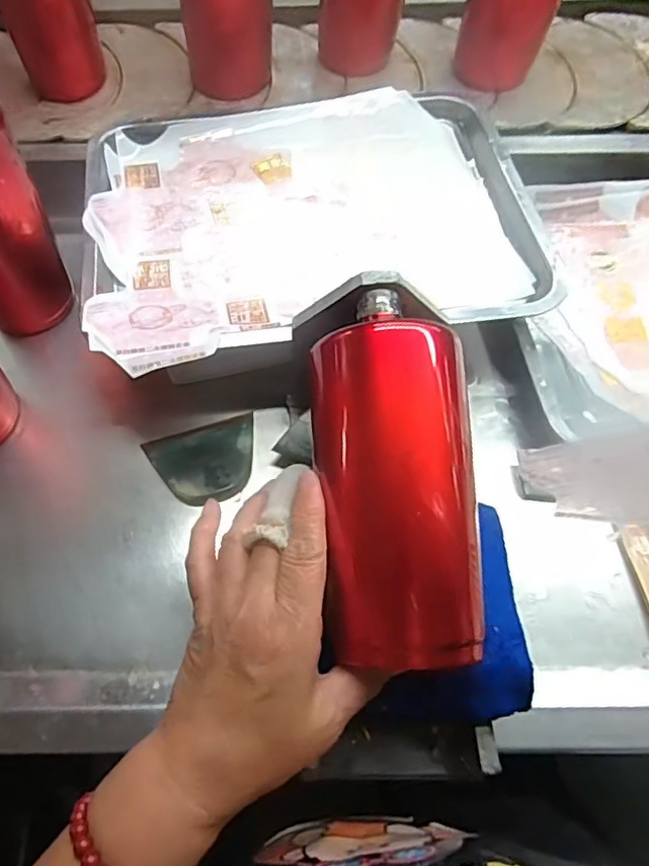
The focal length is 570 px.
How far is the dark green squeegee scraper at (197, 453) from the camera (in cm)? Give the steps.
Edge pixels: (142, 450), (253, 416)
Actual size ≈ 8.4 cm
Size in the image = √((253 - 142)² + (450 - 416)²) = 116 px
Distance = focal length · actual size / size in the image = 570 · 8.4 / 116 = 41.3 cm
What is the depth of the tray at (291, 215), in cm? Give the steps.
Edge pixels: (83, 274), (533, 209)
Actual size ≈ 36.0 cm
Size in the image = √((533 - 83)² + (274 - 209)²) = 455 px
Distance = focal length · actual size / size in the image = 570 · 36.0 / 455 = 45.1 cm
